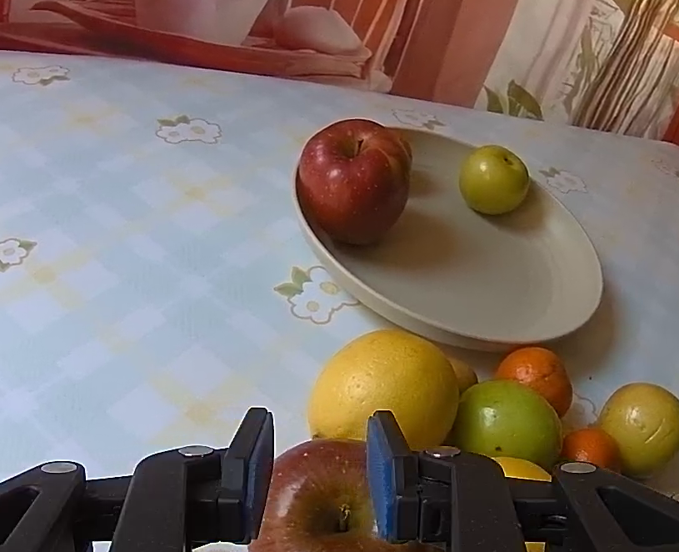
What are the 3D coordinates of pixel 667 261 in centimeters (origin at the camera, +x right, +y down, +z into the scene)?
(26.6, -1.2, 45.6)

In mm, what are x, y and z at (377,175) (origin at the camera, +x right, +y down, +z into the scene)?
(20, -52, 320)

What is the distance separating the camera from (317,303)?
321mm

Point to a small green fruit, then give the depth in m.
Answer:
(493, 180), 0.396 m

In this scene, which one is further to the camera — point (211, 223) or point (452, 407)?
point (211, 223)

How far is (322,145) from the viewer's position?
0.33 m

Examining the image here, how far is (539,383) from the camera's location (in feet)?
0.89

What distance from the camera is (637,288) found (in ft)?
1.36

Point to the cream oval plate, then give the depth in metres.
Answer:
[496, 297], 0.357 metres

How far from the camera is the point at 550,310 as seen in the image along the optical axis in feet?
1.18

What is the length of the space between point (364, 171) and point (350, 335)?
0.08 metres

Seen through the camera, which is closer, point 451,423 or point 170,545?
point 170,545

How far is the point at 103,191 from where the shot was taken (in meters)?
0.34

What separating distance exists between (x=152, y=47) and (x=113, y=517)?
575 millimetres

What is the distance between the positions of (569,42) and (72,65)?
53.5 cm

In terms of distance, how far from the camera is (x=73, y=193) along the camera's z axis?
1.091 ft

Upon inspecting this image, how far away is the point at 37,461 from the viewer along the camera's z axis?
0.21 meters

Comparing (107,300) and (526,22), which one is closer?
(107,300)

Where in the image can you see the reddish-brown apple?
(331, 521)

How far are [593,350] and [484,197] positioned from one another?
12.2cm

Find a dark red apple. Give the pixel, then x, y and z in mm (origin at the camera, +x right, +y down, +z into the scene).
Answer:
[352, 180], at (7, -49, 319)
